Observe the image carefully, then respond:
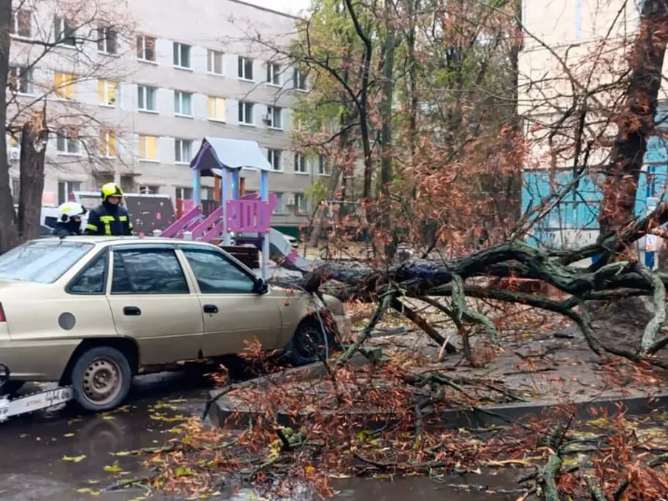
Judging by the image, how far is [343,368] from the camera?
5979 mm

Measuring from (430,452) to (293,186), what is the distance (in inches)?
1700

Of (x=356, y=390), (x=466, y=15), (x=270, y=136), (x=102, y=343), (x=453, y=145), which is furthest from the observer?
(x=270, y=136)

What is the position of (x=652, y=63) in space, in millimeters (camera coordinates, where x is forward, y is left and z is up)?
(9094, -3540, 2074)

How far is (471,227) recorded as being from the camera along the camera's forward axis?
7.99m

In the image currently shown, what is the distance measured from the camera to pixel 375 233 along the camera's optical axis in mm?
7801

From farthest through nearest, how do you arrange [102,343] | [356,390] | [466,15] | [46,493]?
[466,15] → [102,343] → [356,390] → [46,493]

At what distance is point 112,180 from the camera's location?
1424 inches

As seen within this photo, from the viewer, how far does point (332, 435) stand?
18.1ft

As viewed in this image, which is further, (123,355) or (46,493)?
(123,355)

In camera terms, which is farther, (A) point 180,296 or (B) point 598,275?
(A) point 180,296

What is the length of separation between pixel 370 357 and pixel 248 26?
12648 mm

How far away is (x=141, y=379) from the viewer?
900 cm

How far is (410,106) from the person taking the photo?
16.0 metres

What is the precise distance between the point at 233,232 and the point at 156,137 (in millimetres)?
21942

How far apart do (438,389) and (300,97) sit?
32.9 meters

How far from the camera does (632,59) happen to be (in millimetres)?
8983

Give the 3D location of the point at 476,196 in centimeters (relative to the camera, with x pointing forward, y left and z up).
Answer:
(911, -160, 60)

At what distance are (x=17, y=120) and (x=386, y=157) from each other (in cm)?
1201

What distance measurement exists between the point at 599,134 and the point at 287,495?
5822mm

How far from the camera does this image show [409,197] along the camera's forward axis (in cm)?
882

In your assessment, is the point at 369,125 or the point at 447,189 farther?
the point at 369,125

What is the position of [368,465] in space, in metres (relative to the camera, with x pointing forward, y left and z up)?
(5.52, -0.23, -1.47)
